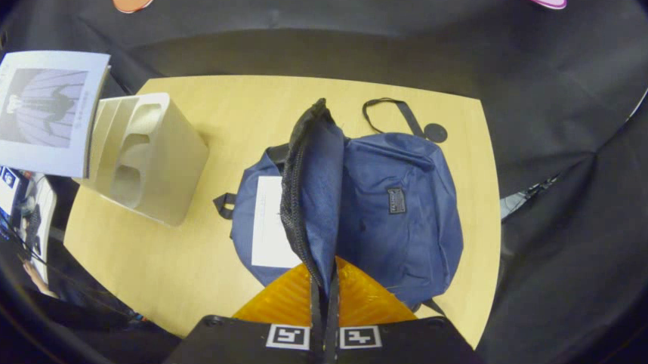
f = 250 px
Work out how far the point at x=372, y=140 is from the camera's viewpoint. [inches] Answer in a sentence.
The distance from the camera to the point at x=372, y=140 is 18.4in.
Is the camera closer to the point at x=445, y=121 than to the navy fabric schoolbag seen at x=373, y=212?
No
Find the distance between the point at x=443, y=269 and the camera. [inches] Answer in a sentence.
The distance from the camera to the point at x=443, y=269 is 14.0in.
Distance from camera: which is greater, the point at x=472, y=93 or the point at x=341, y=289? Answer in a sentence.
Measured from the camera, the farther of the point at x=472, y=93 and the point at x=341, y=289 is the point at x=472, y=93.
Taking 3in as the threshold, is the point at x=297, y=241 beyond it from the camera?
Yes
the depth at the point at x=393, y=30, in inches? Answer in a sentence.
The distance from the camera to the point at x=393, y=30 is 15.6in.
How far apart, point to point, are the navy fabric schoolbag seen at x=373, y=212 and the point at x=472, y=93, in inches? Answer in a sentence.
The point at x=472, y=93 lies at a distance from the navy fabric schoolbag seen at x=373, y=212 of about 16.6in.
